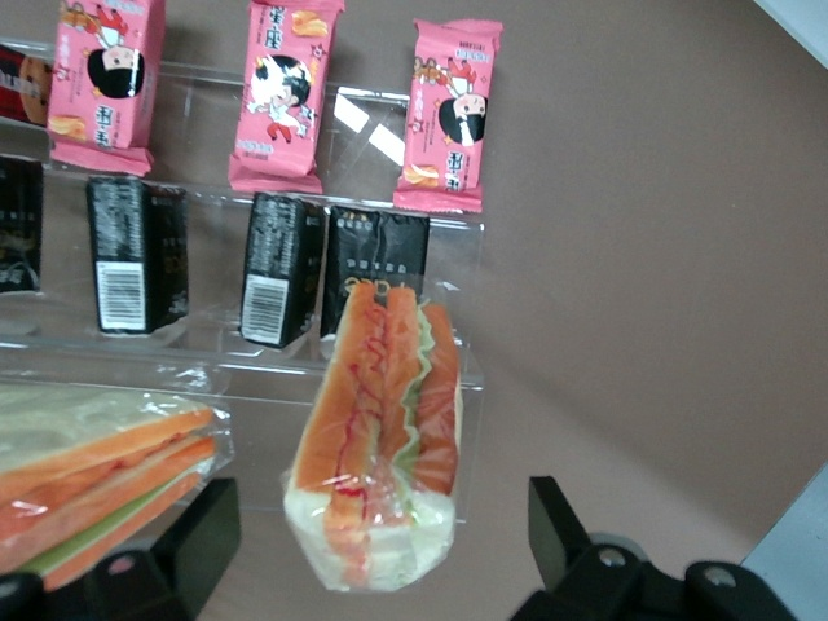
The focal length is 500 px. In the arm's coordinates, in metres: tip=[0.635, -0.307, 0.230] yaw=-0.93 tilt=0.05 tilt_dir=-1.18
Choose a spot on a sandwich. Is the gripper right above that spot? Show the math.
Sandwich: at (383, 435)
Spot straight below the gripper: (388, 482)
Offset right in the picture ≈ -0.001 m
Offset up in the picture ≈ 0.015 m
Picture right, in the arm's axes = (cos(yaw), sin(yaw)) = (cos(-0.93), sin(-0.93)) = (0.598, -0.802)
Picture up, in the arm's axes = (-sin(yaw), cos(yaw)) = (0.802, 0.598)
Move = offset right · picture right + offset up · picture up = -0.001 · (0.598, -0.802) + 0.015 · (0.802, 0.598) = (0.011, 0.010) m
Target = tip + move = (0.635, -0.307) + (0.011, 0.010) = (0.646, -0.297) m
Length of the move = √(0.011² + 0.010²) = 0.015 m
Lined up (within 0.02 m)? 0.015 < 0.02, so yes
